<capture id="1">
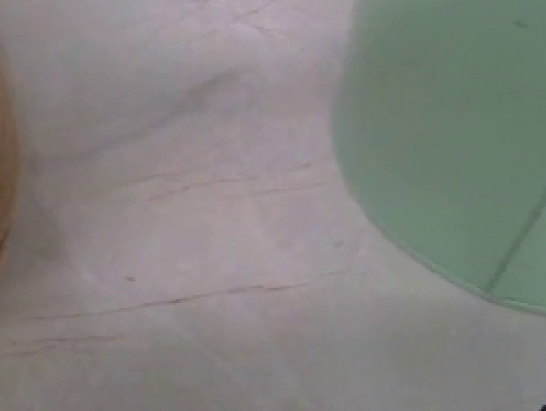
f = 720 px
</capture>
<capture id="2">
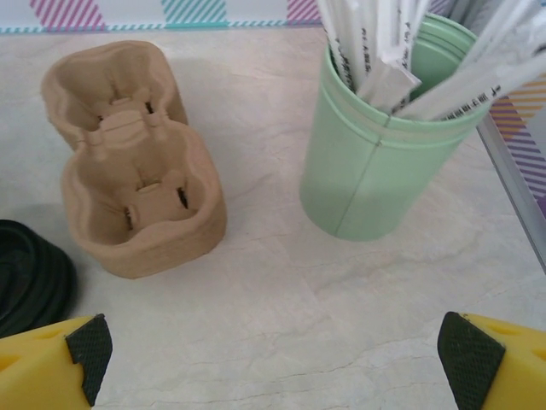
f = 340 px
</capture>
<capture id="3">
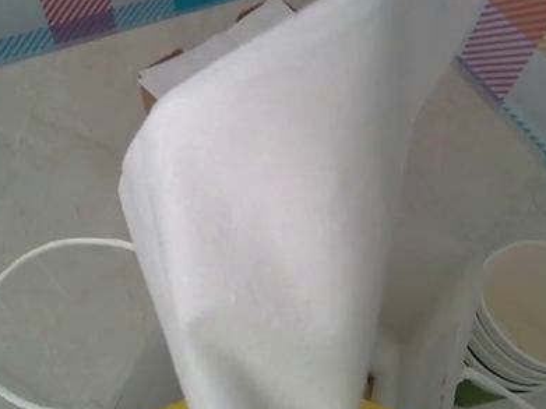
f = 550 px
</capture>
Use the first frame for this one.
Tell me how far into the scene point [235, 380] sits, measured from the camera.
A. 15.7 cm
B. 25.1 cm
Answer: A
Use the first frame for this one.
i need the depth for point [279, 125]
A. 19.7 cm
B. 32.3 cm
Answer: A
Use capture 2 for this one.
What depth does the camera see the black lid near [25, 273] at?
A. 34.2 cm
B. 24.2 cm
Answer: B
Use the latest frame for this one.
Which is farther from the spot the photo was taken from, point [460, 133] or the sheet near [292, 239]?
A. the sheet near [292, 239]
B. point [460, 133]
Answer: B
